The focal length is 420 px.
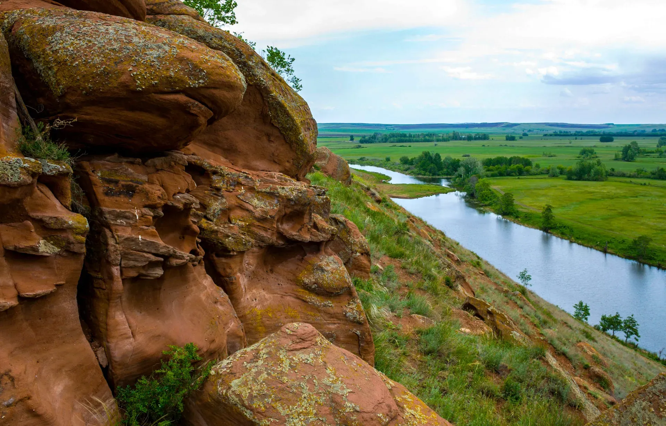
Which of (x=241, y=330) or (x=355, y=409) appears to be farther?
(x=241, y=330)

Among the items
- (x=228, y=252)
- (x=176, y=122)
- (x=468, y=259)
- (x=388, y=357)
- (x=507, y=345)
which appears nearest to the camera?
(x=176, y=122)

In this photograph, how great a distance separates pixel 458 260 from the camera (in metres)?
24.6

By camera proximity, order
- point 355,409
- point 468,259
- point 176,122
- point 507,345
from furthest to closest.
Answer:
point 468,259 → point 507,345 → point 176,122 → point 355,409

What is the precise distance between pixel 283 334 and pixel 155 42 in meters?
4.04

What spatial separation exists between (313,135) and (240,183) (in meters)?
3.26

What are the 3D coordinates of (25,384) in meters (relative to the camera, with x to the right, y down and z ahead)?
(-2.81, 1.56, 3.85)

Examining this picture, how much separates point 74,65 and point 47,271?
2431 millimetres

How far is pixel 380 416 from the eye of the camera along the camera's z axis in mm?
4621

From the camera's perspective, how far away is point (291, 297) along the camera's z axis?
7.59 metres

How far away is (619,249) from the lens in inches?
2424

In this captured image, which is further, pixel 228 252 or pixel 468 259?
pixel 468 259

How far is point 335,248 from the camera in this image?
10.7 meters

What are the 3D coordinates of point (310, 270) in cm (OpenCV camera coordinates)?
(-42, 109, 789)

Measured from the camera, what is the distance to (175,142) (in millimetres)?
6043

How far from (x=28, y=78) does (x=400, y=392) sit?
593 centimetres

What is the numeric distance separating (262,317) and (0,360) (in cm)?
379

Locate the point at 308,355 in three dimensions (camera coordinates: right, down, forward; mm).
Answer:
(-293, 1707, 5047)

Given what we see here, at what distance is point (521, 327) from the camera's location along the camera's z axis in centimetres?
1633

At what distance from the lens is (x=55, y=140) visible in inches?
204

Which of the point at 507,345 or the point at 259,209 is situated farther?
the point at 507,345

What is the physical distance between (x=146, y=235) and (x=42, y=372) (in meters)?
1.79

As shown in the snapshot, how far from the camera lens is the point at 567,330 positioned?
2255 cm
